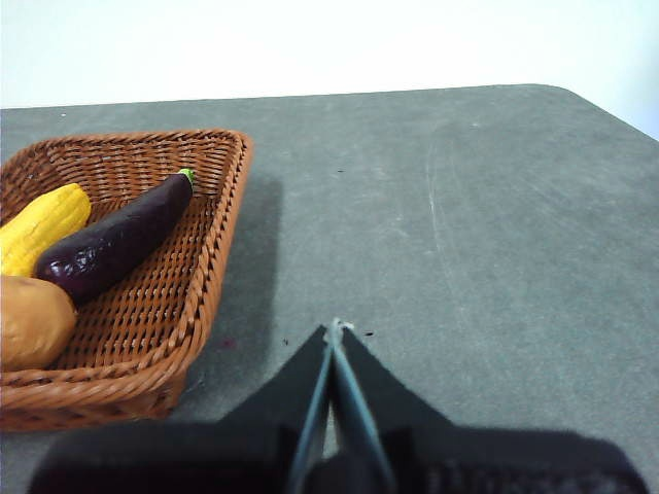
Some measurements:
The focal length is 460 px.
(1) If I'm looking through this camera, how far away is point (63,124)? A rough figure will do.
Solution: 62 centimetres
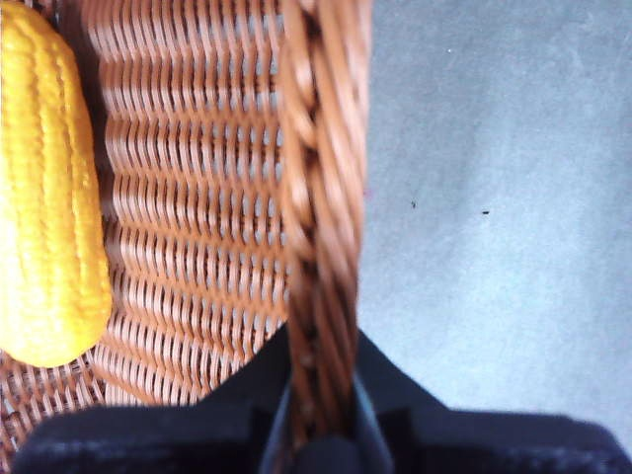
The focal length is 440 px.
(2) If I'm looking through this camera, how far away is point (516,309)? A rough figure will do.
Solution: 35 centimetres
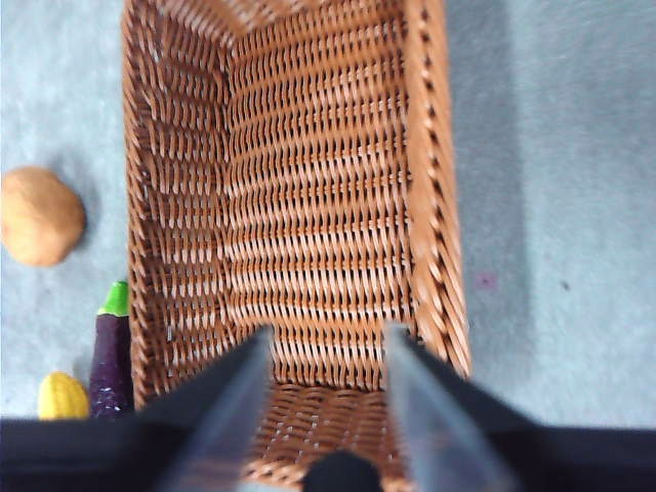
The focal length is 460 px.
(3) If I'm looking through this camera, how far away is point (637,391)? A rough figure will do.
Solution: 21 centimetres
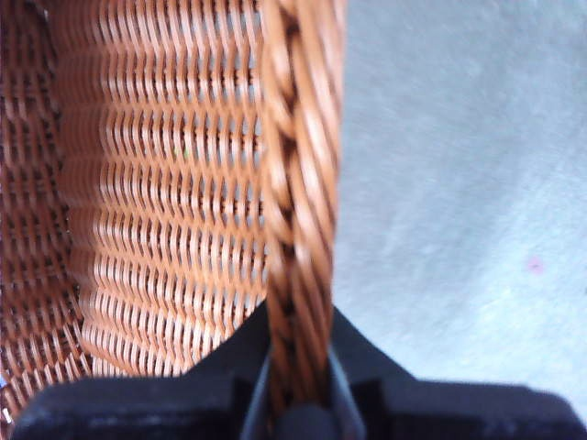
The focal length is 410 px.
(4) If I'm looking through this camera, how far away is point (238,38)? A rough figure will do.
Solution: 16 centimetres
